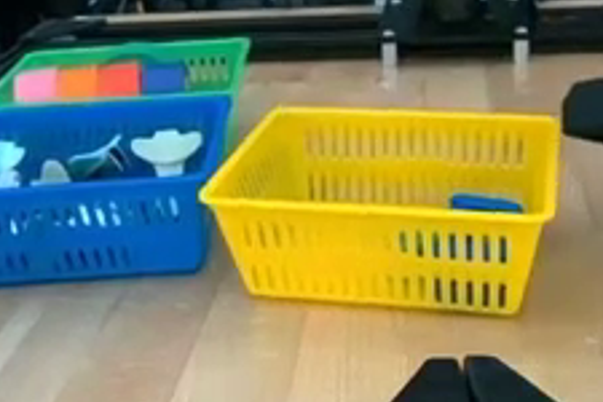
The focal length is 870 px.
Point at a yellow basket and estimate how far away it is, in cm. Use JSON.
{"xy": [341, 180], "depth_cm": 48.2}
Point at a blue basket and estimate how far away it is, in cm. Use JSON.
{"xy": [119, 226], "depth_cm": 40.8}
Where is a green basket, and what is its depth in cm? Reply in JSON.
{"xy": [196, 57], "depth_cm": 58.6}
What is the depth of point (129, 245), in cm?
41.6
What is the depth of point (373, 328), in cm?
37.9
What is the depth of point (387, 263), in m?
0.377
